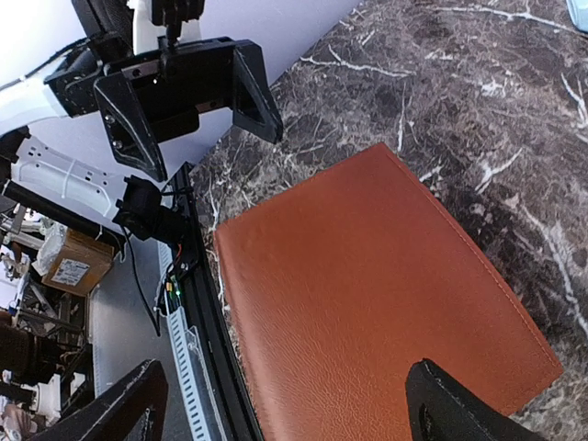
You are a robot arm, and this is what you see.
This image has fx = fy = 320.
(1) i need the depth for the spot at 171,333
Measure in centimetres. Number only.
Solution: 48.2
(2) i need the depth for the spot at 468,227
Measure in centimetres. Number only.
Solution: 26.4
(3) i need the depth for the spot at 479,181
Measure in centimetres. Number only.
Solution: 27.3
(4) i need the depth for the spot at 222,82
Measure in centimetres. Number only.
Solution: 22.5
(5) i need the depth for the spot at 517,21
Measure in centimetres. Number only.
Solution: 29.2
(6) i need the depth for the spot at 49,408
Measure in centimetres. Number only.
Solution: 64.3
